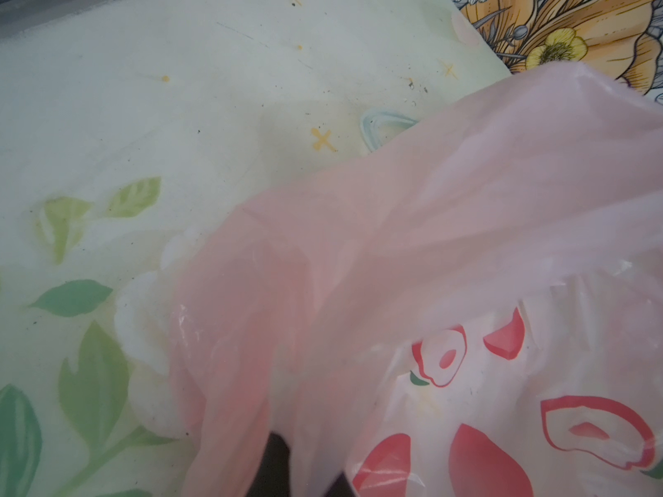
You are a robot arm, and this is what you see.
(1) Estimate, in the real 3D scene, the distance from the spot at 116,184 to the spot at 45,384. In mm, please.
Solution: Approx. 91 mm
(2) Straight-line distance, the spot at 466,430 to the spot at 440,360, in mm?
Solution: Approx. 50 mm
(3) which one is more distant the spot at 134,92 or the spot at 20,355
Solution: The spot at 134,92
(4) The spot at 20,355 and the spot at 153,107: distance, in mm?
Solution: Approx. 135 mm
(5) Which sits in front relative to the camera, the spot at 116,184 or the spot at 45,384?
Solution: The spot at 45,384
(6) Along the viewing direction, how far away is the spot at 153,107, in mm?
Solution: Approx. 157 mm
